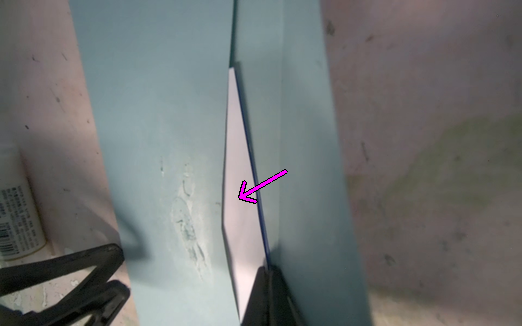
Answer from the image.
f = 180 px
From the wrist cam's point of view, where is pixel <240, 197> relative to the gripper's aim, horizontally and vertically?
Left by 0.4 inches, then up by 1.4 inches
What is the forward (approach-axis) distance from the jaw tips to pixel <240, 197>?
0.5 inches
